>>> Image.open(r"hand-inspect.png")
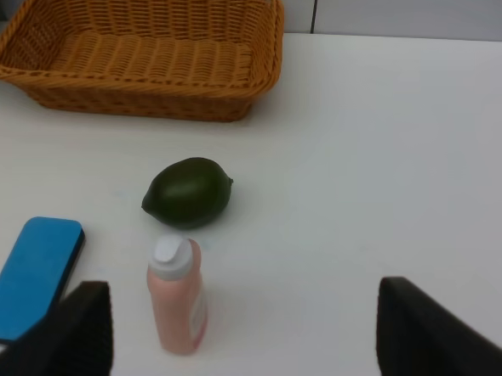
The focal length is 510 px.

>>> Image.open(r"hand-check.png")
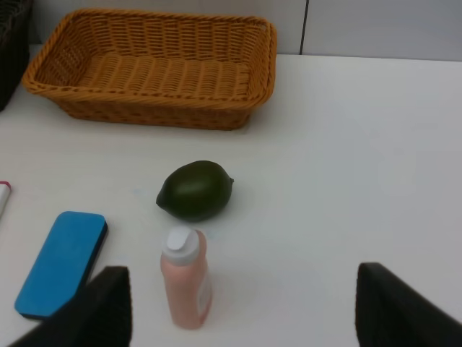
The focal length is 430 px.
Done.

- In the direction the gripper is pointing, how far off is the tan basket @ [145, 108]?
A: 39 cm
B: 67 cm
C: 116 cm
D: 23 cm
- A: 39 cm
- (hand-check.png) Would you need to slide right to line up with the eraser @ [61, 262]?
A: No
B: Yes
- A: No
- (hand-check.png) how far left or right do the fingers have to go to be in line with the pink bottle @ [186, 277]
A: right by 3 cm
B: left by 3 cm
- B: left by 3 cm
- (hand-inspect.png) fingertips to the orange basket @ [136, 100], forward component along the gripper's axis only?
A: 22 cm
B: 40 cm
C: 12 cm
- B: 40 cm
